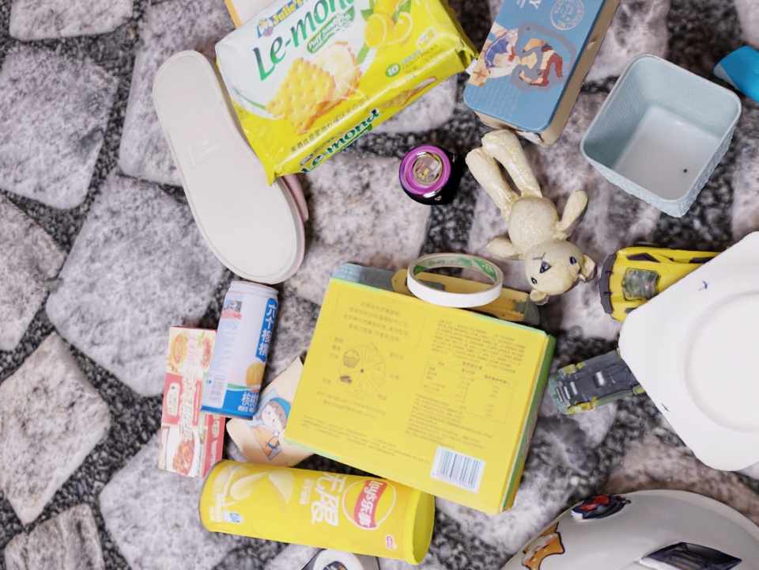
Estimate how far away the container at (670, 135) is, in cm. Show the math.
Edge pixels: (698, 75), (626, 193)
Actual span parallel to the image plane ≈ 11.0 cm
Span in the image = √((698 - 626)² + (193 - 75)²) = 138 px
Focal length ≈ 730 px
Distance from the camera = focal length · actual span / span in the image = 730 · 11.0 / 138 = 58.2 cm
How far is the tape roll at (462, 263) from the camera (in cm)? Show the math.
Edge pixels: (407, 273), (502, 285)
Actual span parallel to the image plane ≈ 8.6 cm
Span in the image = √((502 - 407)² + (285 - 273)²) = 96 px
Distance from the camera = focal length · actual span / span in the image = 730 · 8.6 / 96 = 65.4 cm
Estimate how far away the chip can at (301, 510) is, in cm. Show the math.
Edge pixels: (201, 489), (433, 527)
Actual span parallel to the image plane ≈ 21.9 cm
Span in the image = √((433 - 201)² + (527 - 489)²) = 235 px
Distance from the camera = focal length · actual span / span in the image = 730 · 21.9 / 235 = 68.0 cm
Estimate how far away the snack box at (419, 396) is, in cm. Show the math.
Edge pixels: (304, 363), (535, 427)
Actual span parallel to the image plane ≈ 21.3 cm
Span in the image = √((535 - 304)² + (427 - 363)²) = 240 px
Distance from the camera = focal length · actual span / span in the image = 730 · 21.3 / 240 = 64.8 cm
